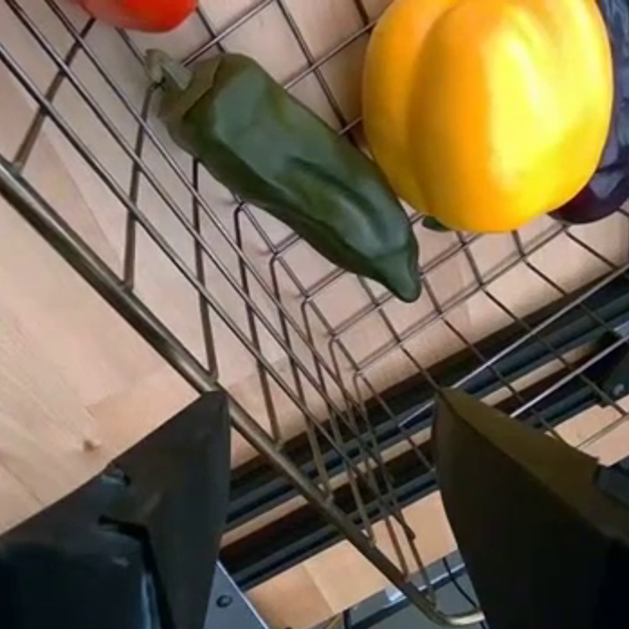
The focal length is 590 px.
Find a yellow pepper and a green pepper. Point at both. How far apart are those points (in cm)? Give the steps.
Yellow pepper: pixel (485, 109), depth: about 17.5 cm
Green pepper: pixel (289, 163), depth: about 18.8 cm
Difference in the image plane: about 6.0 cm
Depth difference = 18.8 - 17.5 = 1.3 cm
Straight-line distance = sqrt(difference in the image plane^2 + depth difference^2) = sqrt(6.0^2 + 1.3^2) = 6.1 cm
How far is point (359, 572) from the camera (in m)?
0.385
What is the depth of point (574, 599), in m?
0.065
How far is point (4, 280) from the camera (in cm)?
22.5
